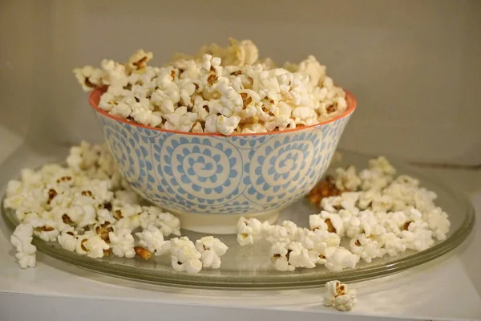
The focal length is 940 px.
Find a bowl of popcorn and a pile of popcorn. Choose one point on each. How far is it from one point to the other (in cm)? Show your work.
Bowl of popcorn: at (218, 131), depth ≈ 51.4 cm
Pile of popcorn: at (216, 92), depth ≈ 53.8 cm
Offset in the image plane ≈ 2.3 cm
Depth offset = 53.8 - 51.4 = 2.4 cm
Total distance = √(offset in the image plane² + depth offset²) = √(2.3² + 2.4²) = 3.3 cm
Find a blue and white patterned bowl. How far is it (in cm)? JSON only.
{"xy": [222, 167], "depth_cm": 52.4}
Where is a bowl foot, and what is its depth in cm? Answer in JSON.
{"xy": [220, 221], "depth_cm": 55.9}
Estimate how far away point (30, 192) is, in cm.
59.2
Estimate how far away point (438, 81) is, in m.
0.658
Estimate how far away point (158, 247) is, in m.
0.527
